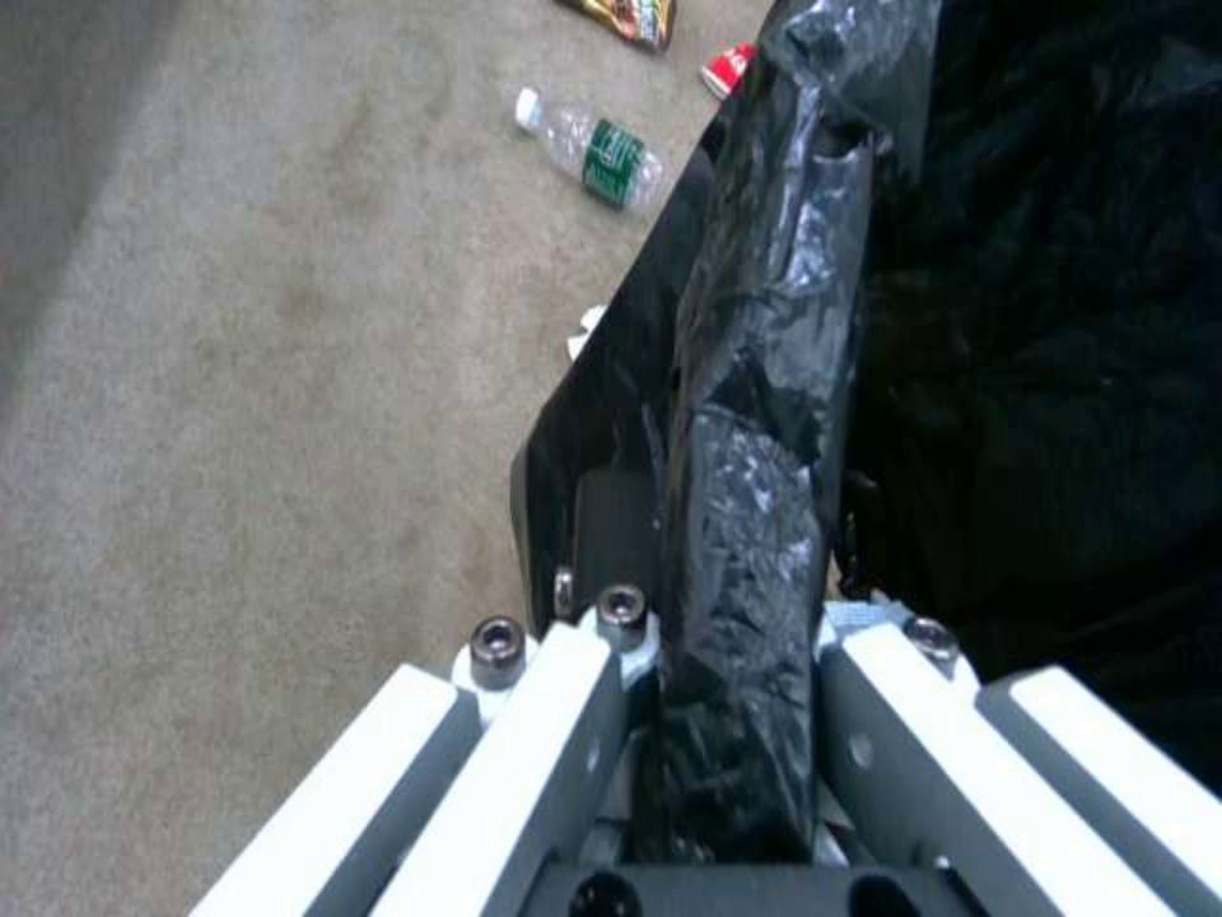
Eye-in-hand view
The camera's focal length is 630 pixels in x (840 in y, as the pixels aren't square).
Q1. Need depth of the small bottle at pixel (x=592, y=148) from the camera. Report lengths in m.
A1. 0.681 metres

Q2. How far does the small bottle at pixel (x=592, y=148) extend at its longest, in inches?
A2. 6.9 inches

